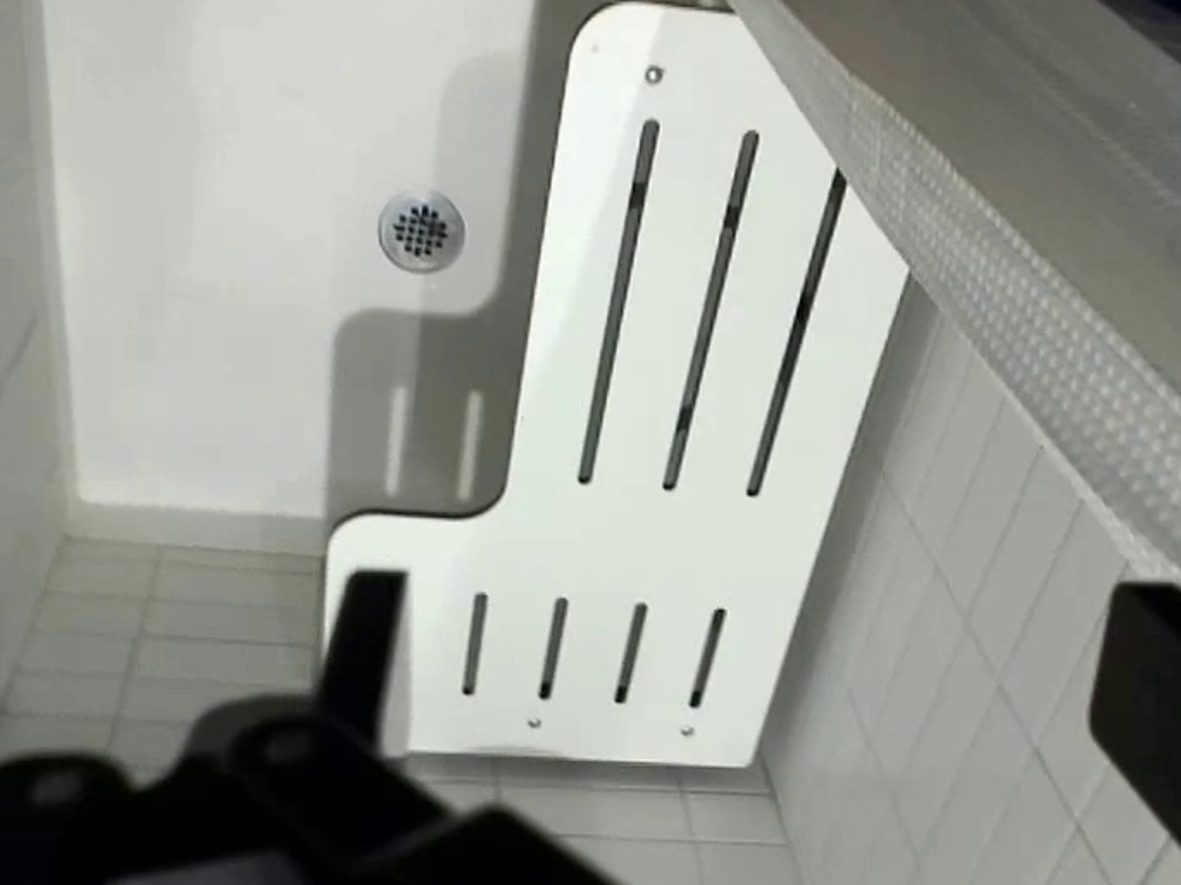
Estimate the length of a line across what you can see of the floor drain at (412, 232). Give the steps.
Real size ≈ 10.5 cm
Edges: (378, 232), (462, 232)
Apparent size = 462 − 378 = 84 px
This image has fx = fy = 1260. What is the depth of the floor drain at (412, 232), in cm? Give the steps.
Depth = focal length × real size ÷ apparent size = 1260 × 10.5 ÷ 84 = 157.5 cm
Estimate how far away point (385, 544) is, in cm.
131.8
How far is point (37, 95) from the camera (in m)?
1.415
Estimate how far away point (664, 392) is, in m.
1.274
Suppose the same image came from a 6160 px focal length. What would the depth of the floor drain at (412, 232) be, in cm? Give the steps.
Depth = focal length × real size ÷ apparent size = 6160 × 10.5 ÷ 84 = 770.0 cm
